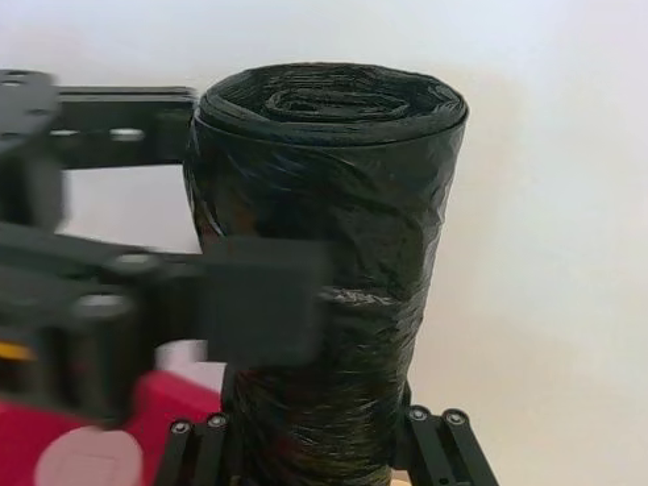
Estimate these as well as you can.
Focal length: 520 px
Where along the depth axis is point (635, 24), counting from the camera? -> It's roughly 17 centimeters from the lens.
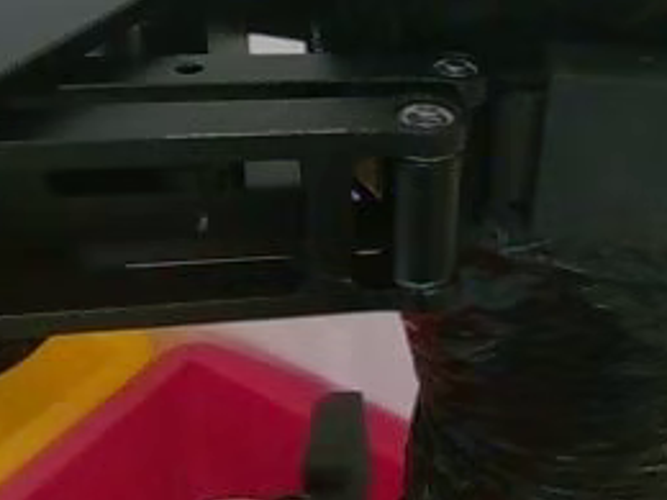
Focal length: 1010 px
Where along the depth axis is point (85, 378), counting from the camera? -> It's roughly 39 centimeters from the lens.
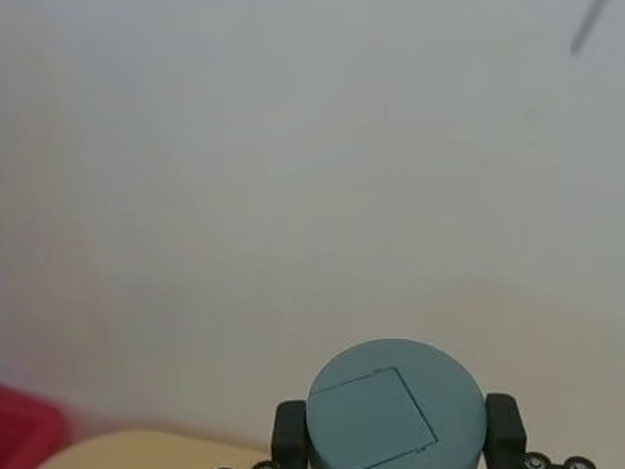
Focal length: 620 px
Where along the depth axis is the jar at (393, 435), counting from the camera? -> It's roughly 16 centimeters from the lens.
